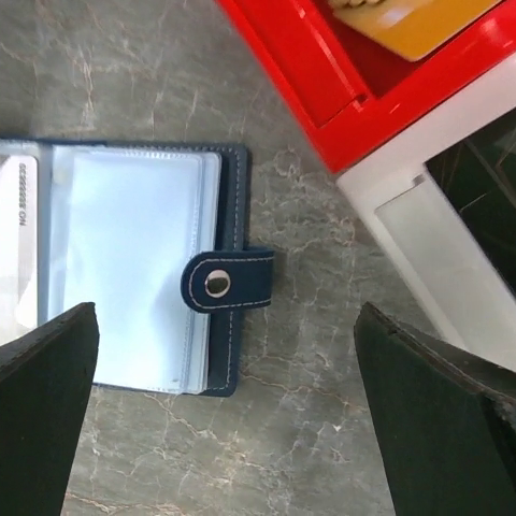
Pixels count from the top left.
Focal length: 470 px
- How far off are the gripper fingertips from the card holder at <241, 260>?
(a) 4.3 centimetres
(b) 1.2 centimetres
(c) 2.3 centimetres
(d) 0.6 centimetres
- c
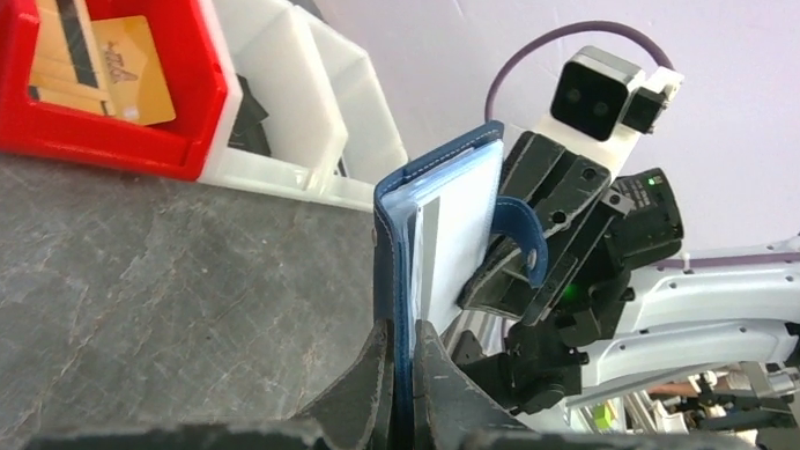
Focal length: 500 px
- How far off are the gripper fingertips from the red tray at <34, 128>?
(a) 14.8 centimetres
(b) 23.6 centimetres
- b
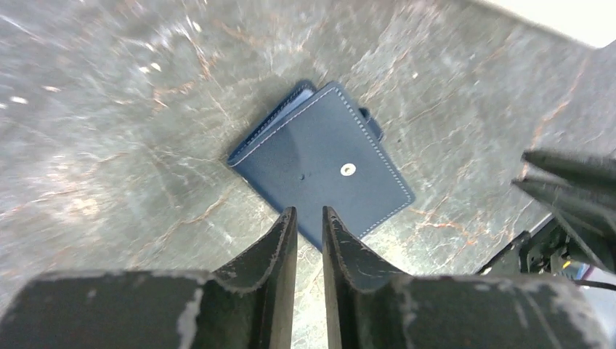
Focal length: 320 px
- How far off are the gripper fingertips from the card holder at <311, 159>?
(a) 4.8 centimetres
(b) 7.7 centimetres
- a
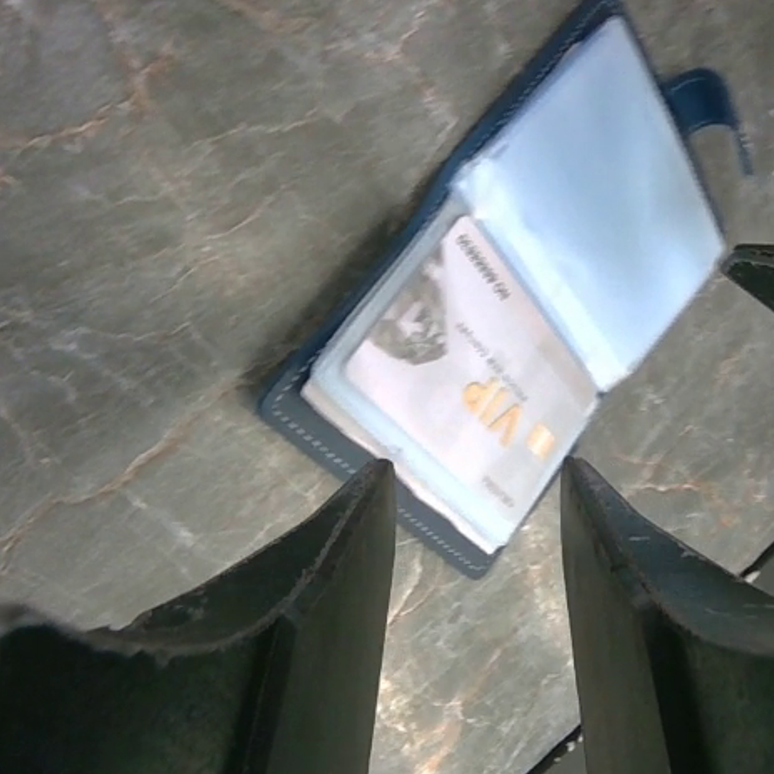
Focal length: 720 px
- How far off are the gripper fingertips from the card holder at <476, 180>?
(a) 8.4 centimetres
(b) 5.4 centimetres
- a
